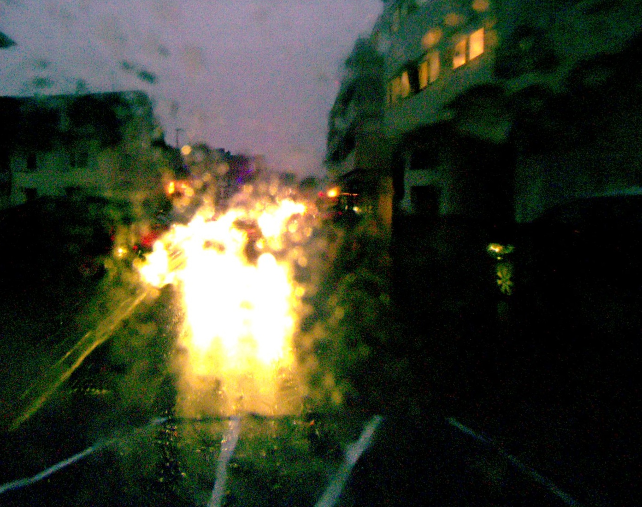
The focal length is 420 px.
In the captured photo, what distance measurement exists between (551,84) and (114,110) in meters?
27.6

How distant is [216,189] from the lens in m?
50.8

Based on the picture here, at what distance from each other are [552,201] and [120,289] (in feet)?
32.9

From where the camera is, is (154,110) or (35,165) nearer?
(35,165)

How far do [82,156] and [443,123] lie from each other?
25240 millimetres

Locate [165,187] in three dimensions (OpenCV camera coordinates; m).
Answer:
(-14.50, -6.02, 36.44)

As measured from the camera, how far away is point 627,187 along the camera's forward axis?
9198 millimetres

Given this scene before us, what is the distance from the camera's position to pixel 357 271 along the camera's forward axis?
35.0 feet

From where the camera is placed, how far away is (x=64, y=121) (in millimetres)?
26577

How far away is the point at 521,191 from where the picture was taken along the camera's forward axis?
12.0 meters

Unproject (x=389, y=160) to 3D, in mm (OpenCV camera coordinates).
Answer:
(3602, -5275, 24487)

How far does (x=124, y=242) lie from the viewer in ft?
26.6

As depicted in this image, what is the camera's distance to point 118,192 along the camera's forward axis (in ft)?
86.4

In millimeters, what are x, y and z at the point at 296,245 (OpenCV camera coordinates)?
(-1140, -346, 16932)

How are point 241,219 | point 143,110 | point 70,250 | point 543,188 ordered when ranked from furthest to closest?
point 143,110, point 241,219, point 543,188, point 70,250

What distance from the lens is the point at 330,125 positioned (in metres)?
49.3

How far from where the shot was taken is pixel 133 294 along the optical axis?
7330 mm

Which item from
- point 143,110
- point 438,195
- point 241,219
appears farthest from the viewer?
point 143,110

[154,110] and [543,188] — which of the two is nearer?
[543,188]

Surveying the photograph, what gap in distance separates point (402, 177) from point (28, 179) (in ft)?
80.3

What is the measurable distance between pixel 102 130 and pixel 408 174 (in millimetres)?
20522

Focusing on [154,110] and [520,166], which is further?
[154,110]

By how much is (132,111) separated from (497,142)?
2359 cm
